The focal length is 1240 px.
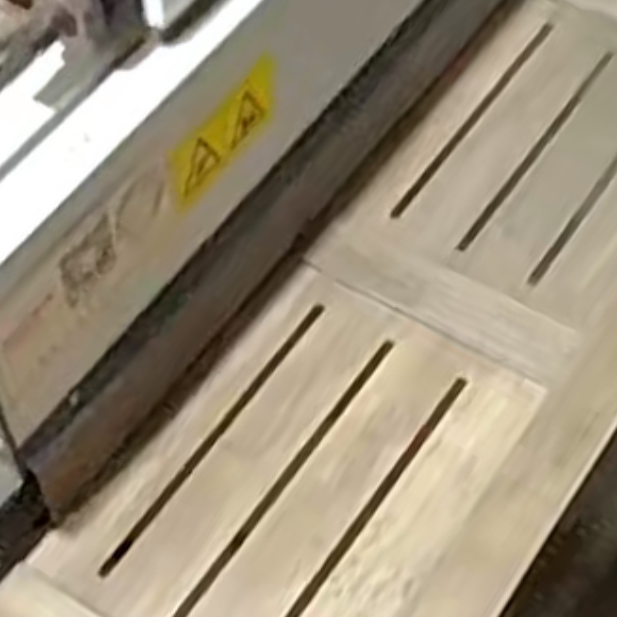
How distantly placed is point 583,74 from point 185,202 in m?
0.432

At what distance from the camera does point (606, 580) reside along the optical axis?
1722 mm

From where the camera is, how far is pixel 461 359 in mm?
886

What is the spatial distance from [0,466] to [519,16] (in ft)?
2.042

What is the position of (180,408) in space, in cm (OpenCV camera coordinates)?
(-8.8, 6.9, 84.6)

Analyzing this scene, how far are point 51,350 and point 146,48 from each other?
7.16 inches

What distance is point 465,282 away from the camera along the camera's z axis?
930 millimetres

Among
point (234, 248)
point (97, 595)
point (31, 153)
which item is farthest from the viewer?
point (234, 248)

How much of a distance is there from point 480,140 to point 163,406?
0.355 meters

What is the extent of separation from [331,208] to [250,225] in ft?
0.319

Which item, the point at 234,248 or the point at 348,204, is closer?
the point at 234,248

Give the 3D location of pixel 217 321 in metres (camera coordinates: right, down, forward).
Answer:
(-0.063, 0.010, 0.866)

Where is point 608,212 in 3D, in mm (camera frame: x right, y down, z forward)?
(226, -72, 966)

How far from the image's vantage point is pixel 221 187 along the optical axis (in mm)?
809

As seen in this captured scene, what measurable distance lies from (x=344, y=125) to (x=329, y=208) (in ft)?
0.203

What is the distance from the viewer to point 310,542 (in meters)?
0.794

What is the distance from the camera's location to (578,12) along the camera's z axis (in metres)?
1.103

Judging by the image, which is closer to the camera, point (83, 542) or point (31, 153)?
point (31, 153)

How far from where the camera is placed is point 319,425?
84.7 cm

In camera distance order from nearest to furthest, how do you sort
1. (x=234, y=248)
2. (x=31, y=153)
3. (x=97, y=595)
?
(x=31, y=153), (x=97, y=595), (x=234, y=248)

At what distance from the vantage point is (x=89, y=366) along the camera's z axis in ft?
2.488

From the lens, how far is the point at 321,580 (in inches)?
30.63
